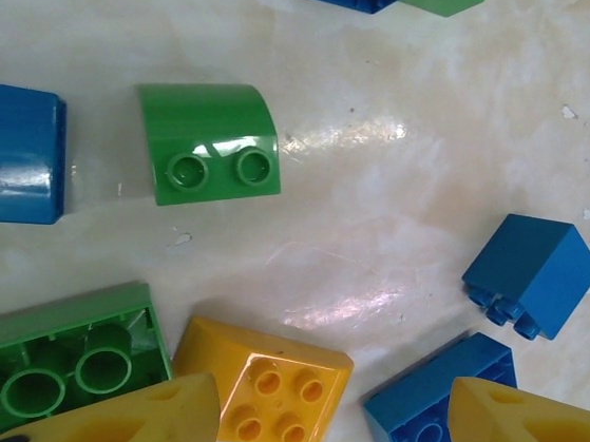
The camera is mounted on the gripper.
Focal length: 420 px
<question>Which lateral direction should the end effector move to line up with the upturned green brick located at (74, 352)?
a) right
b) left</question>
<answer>b</answer>
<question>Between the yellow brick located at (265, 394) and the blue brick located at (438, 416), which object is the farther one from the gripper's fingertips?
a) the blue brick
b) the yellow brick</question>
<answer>a</answer>
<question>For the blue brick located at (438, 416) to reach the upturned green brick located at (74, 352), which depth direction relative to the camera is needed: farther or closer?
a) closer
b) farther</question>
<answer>a</answer>
